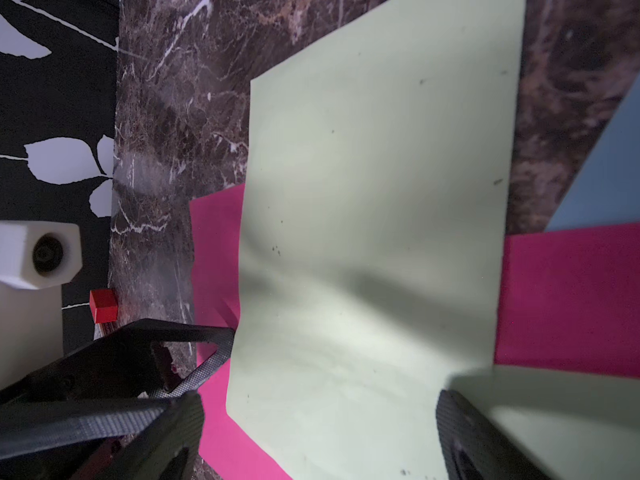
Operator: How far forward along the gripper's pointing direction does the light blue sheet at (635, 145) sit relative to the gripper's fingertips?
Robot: Moving straight along its axis, the tool tip reaches the level of the light blue sheet at (635, 145) after 0.7 cm.
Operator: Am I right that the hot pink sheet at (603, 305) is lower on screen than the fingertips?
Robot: No.
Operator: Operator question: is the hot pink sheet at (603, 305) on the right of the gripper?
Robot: Yes.
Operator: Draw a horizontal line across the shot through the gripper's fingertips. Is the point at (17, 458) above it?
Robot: No.
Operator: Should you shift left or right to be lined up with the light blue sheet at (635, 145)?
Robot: In the photo, the light blue sheet at (635, 145) is found to the right of the gripper.
